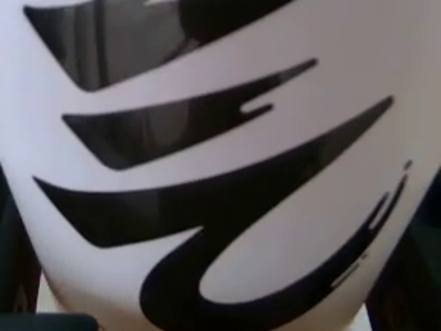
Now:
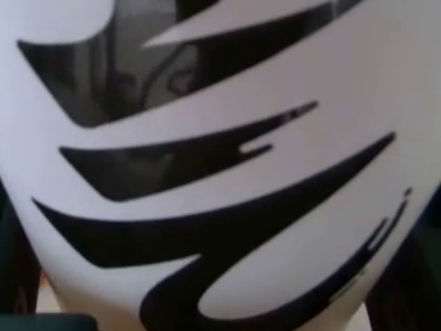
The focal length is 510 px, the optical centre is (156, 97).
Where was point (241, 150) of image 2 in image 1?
moved
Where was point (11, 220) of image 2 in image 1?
on the gripper
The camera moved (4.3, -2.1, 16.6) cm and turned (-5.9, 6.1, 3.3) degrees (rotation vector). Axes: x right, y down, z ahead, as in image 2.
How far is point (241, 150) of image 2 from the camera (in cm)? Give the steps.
Match in image 1: it moved, so can't triangulate
Estimated depth ≈ 5.4 cm
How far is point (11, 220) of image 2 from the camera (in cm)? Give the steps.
Match in image 1: it moves with the camera, so can't triangulate
Estimated depth ≈ 8.4 cm
